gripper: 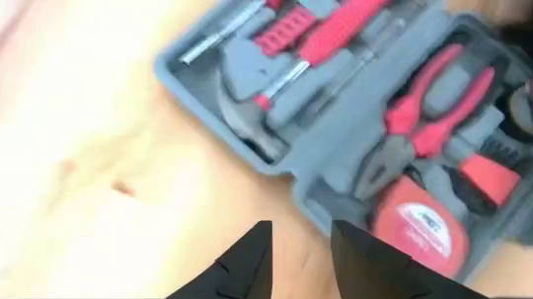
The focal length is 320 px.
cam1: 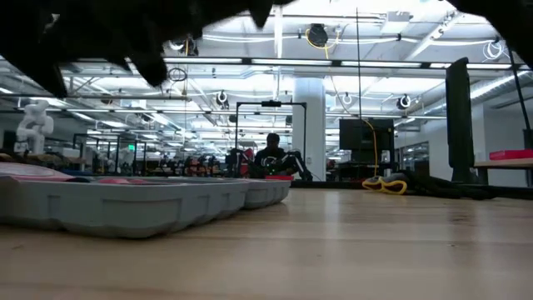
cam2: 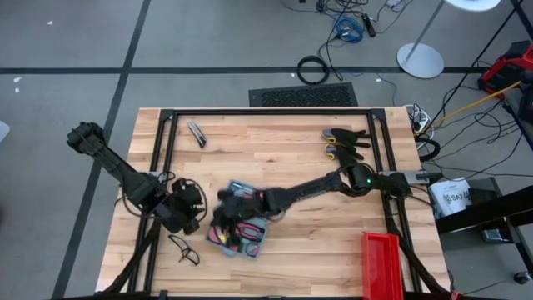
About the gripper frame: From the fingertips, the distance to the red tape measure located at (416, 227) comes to 5.4 inches.
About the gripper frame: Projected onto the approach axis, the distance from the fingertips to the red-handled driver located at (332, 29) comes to 6.5 inches.
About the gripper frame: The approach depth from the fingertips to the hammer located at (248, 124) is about 5.1 inches.
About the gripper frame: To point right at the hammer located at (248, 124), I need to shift 1.1 inches to the left and 0.6 inches up.
